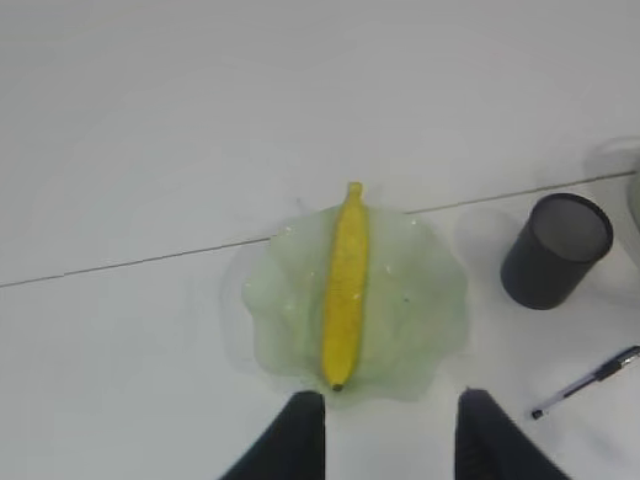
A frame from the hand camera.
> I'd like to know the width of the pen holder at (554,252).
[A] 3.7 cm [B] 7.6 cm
[B]
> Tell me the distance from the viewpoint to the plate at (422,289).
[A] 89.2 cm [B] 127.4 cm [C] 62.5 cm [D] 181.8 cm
[C]
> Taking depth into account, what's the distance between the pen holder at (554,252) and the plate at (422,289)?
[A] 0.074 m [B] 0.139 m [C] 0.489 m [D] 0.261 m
[B]
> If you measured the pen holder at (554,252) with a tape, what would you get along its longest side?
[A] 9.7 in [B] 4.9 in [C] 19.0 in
[B]
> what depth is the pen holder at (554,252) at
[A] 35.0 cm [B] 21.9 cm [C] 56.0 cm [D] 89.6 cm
[C]
